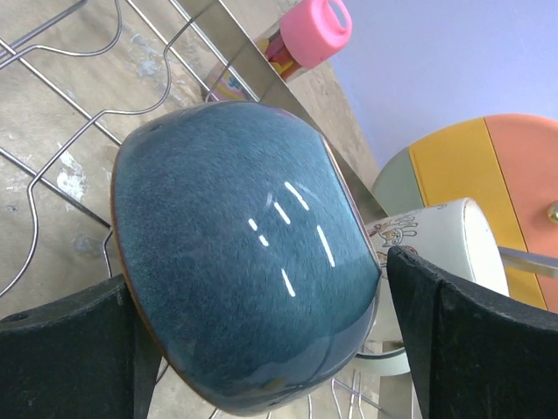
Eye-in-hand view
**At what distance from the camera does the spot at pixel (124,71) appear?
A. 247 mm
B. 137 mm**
A

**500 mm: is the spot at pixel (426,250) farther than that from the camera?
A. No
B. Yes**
A

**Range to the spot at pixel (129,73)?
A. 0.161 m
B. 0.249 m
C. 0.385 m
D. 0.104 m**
B

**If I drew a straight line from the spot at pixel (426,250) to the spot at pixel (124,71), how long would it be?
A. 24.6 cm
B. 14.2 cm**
A

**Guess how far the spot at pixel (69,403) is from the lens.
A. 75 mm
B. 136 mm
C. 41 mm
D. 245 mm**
A

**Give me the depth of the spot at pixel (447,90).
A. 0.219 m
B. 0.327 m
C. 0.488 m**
C

